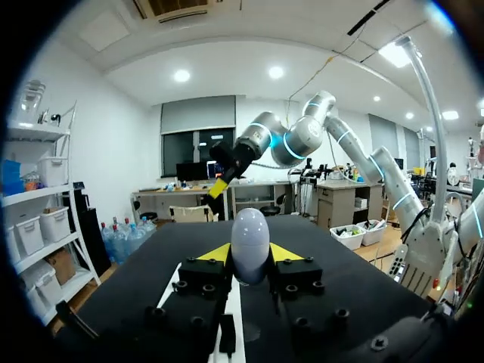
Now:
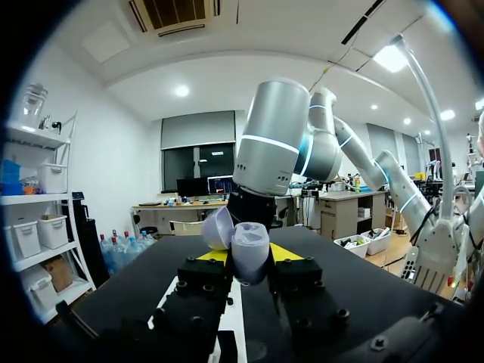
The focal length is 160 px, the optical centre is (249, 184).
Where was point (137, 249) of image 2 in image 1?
[137, 235]
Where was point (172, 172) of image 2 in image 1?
[171, 157]
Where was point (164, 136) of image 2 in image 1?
[164, 121]
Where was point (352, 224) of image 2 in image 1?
[349, 214]
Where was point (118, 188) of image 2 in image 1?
[118, 175]
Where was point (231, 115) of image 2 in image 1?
[232, 99]
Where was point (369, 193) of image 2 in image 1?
[366, 185]
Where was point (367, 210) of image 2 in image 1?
[364, 201]
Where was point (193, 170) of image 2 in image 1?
[193, 154]
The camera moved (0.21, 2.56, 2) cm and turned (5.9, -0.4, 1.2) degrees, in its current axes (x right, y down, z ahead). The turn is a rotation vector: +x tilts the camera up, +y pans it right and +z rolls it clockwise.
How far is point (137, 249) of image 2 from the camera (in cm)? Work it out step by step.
Same point in image 1: (137, 235)
Lens distortion: too large to triangulate
Depth ≈ 127.6 cm
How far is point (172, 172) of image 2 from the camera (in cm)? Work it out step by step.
Same point in image 1: (171, 157)
Lens distortion: too large to triangulate
Depth ≈ 300.3 cm
